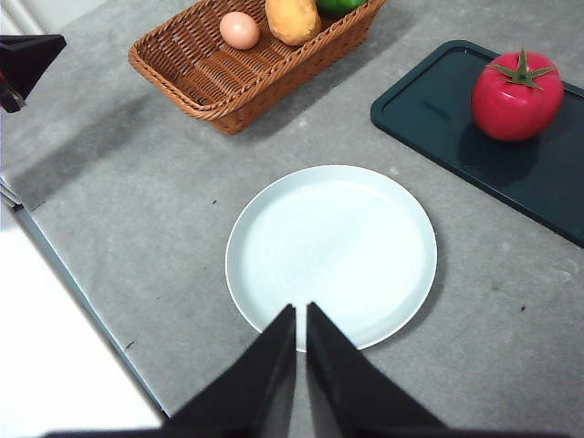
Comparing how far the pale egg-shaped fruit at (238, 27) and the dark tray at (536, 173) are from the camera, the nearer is the dark tray.
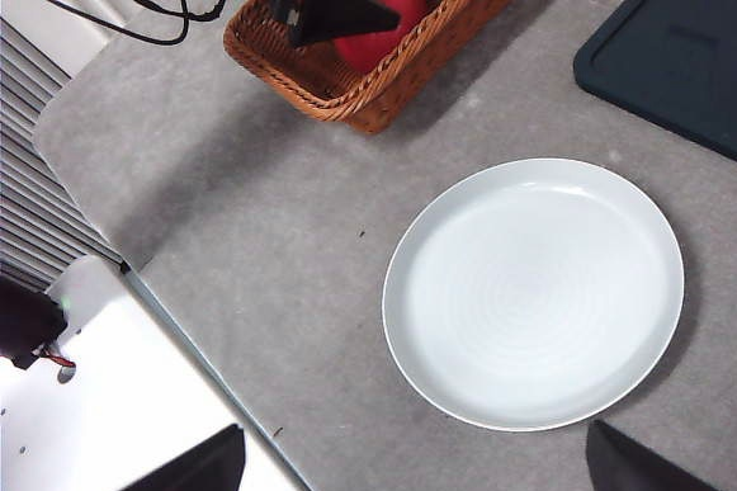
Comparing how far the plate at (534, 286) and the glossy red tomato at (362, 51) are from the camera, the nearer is the plate.
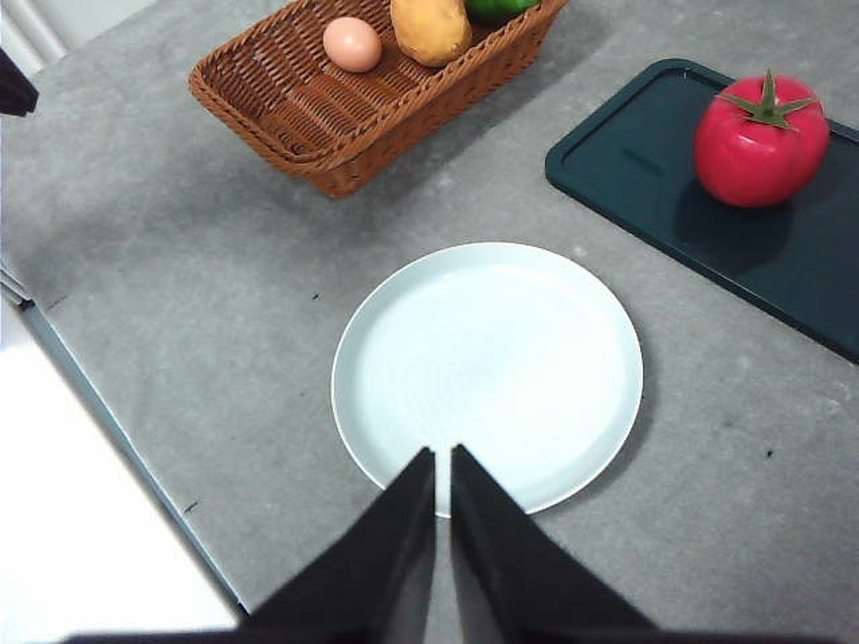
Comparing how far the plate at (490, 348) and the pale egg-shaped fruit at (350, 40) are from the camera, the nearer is the plate.
